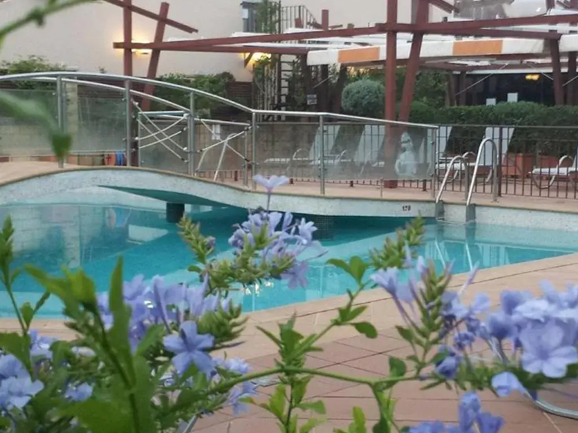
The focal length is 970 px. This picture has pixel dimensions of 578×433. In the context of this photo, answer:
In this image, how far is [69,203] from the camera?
1425 cm

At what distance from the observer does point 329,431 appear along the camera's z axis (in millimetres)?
3201

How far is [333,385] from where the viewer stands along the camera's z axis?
381cm

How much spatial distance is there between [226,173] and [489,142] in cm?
409

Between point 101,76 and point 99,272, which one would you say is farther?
point 101,76

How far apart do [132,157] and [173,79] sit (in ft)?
30.8

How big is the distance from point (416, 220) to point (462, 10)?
17.5 metres

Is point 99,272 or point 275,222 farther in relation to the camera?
point 99,272

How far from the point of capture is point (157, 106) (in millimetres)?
13634

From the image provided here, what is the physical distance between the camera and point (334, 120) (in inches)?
505

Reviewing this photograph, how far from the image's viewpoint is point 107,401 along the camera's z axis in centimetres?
53

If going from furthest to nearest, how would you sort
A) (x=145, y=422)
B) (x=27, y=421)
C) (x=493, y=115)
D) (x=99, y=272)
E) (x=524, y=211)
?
1. (x=493, y=115)
2. (x=524, y=211)
3. (x=99, y=272)
4. (x=27, y=421)
5. (x=145, y=422)

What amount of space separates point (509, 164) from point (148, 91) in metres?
5.69

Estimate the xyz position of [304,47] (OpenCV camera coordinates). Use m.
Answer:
(0.28, -3.04, 17.42)

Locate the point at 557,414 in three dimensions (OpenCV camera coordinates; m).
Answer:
(0.98, 0.72, 3.50)

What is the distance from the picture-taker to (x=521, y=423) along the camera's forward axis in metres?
3.40

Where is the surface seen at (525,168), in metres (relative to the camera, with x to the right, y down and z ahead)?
(3.56, -0.73, 14.47)

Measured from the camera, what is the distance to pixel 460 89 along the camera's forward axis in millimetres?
23707

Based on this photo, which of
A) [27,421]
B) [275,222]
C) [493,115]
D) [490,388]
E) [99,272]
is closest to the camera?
[490,388]

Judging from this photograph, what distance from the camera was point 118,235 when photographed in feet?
38.9

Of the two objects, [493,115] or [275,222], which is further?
[493,115]

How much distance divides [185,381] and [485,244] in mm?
9650

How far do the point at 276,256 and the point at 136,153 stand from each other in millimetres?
10731
